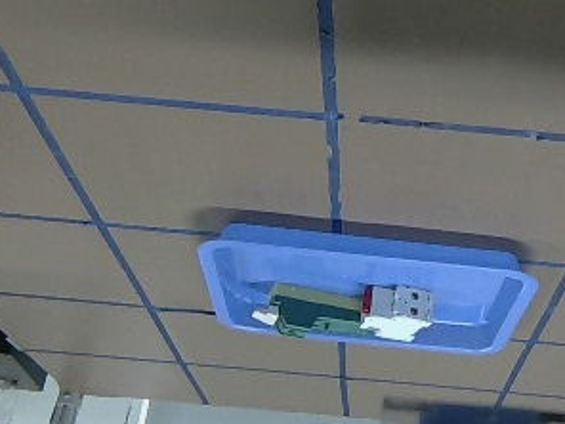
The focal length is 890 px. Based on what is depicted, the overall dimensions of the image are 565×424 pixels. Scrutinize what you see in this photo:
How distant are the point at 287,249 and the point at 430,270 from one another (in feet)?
0.53

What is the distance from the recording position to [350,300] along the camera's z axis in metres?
1.01

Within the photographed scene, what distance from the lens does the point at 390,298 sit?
97.2 cm

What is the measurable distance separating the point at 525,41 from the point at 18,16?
0.34 meters

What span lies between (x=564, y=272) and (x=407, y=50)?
0.40m

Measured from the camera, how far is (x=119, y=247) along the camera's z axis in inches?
38.28

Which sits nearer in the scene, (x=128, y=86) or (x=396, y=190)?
(x=128, y=86)

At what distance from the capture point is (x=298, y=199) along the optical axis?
817 millimetres

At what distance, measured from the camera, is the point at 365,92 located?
645 mm

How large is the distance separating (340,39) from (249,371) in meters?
0.84

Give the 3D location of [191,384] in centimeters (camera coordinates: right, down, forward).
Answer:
(-14.1, 27.3, 145.7)

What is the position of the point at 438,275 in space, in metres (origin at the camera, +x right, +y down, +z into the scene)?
(0.164, 0.068, 0.929)

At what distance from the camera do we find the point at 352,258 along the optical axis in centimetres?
92.1

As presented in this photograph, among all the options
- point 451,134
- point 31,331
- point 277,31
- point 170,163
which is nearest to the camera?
point 277,31

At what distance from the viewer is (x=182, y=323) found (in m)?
1.18

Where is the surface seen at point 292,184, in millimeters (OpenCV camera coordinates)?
(9, -25, 791)

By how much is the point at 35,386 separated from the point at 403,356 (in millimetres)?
723

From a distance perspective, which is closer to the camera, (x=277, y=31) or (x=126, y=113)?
(x=277, y=31)

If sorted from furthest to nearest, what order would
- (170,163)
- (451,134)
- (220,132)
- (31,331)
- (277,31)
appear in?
(31,331) → (170,163) → (220,132) → (451,134) → (277,31)

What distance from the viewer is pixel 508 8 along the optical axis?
21.16 inches

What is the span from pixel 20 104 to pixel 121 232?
0.765 ft

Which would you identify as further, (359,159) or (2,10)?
(359,159)

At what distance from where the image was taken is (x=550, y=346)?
42.81 inches
